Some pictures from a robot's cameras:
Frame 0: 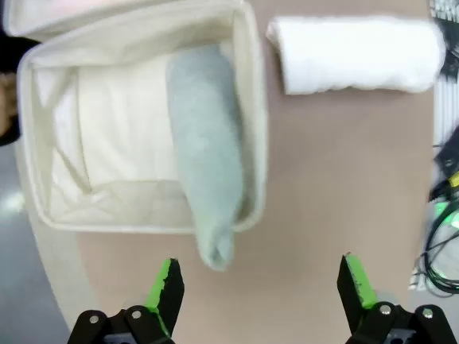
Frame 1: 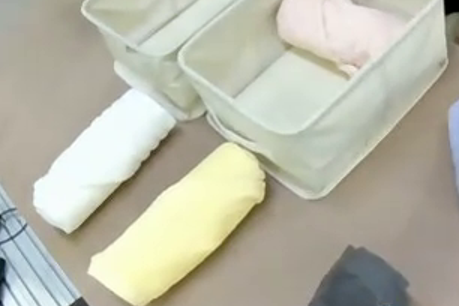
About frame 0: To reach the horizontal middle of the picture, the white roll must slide left.
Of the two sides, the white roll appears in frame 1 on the left.
